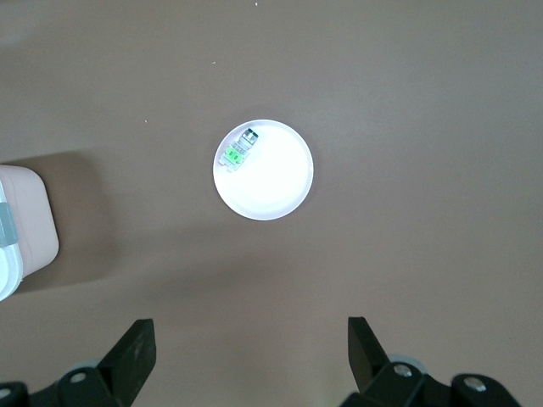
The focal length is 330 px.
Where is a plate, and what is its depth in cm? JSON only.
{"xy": [270, 184], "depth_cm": 62.0}
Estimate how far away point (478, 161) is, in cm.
61.2
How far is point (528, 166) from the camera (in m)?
0.611
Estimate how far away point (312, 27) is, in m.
0.590
